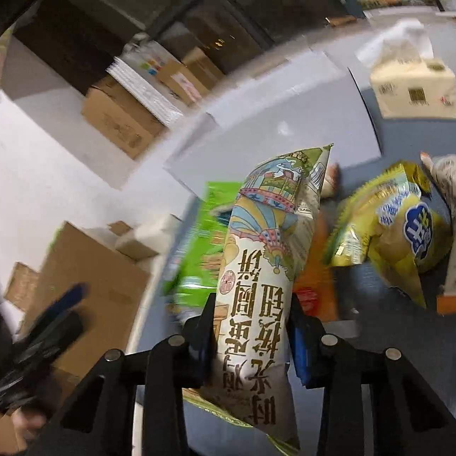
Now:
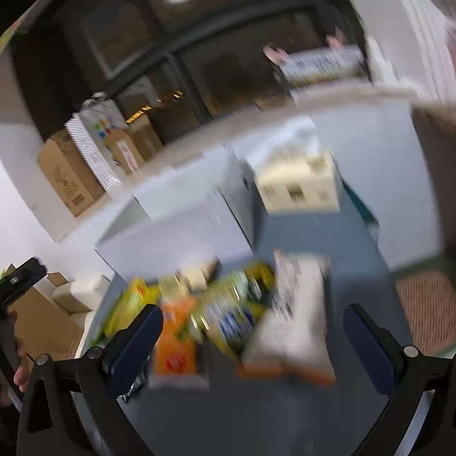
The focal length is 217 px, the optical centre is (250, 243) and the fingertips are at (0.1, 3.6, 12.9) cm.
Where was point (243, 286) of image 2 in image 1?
[406, 183]
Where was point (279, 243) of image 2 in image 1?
[413, 146]
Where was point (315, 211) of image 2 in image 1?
[435, 117]
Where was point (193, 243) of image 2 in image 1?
[301, 138]
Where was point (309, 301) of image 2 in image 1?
out of view
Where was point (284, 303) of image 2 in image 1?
out of view
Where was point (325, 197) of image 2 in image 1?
[447, 101]
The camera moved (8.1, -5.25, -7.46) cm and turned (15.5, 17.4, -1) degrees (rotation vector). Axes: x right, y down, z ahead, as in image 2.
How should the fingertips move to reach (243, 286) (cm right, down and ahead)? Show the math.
Match in image 1: (406, 183)
Lens distortion: too large to triangulate
Estimated depth: about 24.2 cm
Right of the camera = (x - centre x) * depth / focal length = (243 - 250) * 24.2 / 217 = -0.8 cm
Down from the camera = (y - centre y) * depth / focal length = (286 - 243) * 24.2 / 217 = 4.8 cm
Offset = (right, down, depth) - fingertips = (-0.8, 4.8, 24.2) - (0.1, 3.6, 12.9) = (-0.9, 1.2, 11.3) cm
If I closed now, would that point be between the fingertips? no
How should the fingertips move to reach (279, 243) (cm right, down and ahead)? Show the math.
Match in image 1: (413, 146)
Lens distortion: too large to triangulate
Estimated depth: about 34.2 cm
Right of the camera = (x - centre x) * depth / focal length = (279 - 250) * 34.2 / 217 = 4.6 cm
Down from the camera = (y - centre y) * depth / focal length = (243 - 243) * 34.2 / 217 = 0.0 cm
Offset = (right, down, depth) - fingertips = (4.6, 0.0, 34.2) - (0.1, 3.6, 12.9) = (4.5, -3.6, 21.3) cm
If I closed now, would that point be between the fingertips? no
